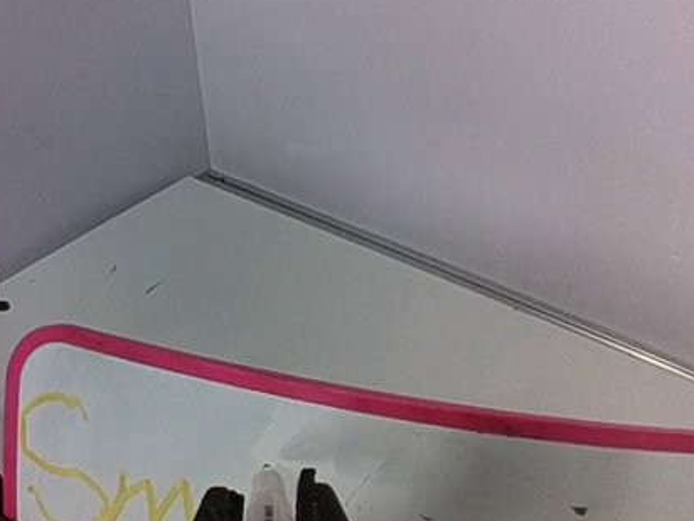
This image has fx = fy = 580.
The spot at pixel 95,235 — depth?
A: 689 millimetres B: 1029 millimetres C: 462 millimetres
-> A
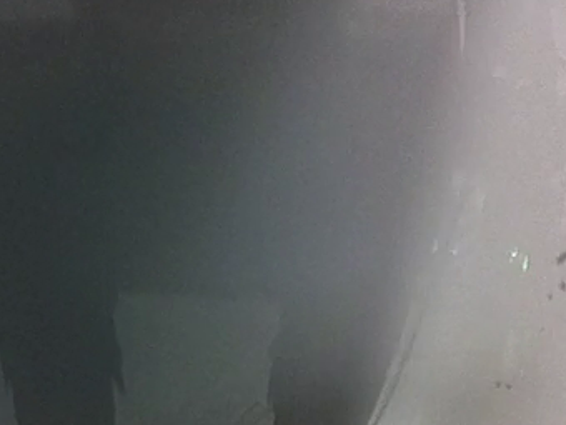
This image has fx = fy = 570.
The spot at pixel 370,329 — depth?
A: 57 millimetres B: 88 millimetres
-> B
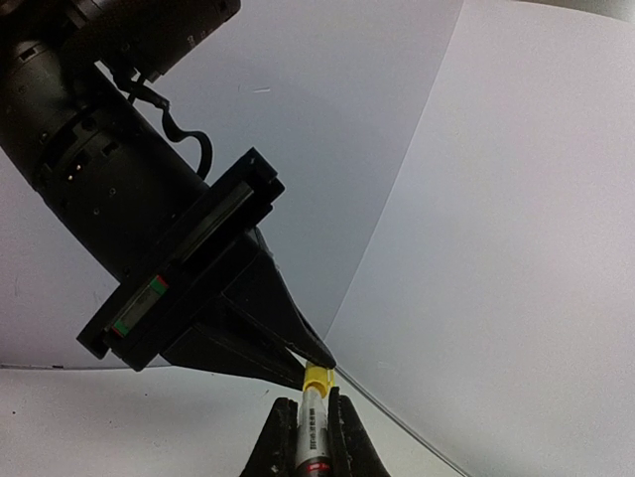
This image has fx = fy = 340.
The spot at pixel 153,301 — depth?
A: 113 millimetres B: 192 millimetres
-> A
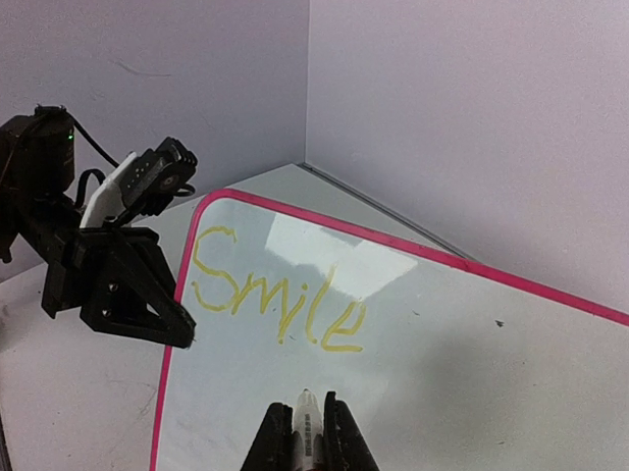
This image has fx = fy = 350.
The spot at pixel 291,368 — depth?
A: 186 millimetres B: 397 millimetres
-> A
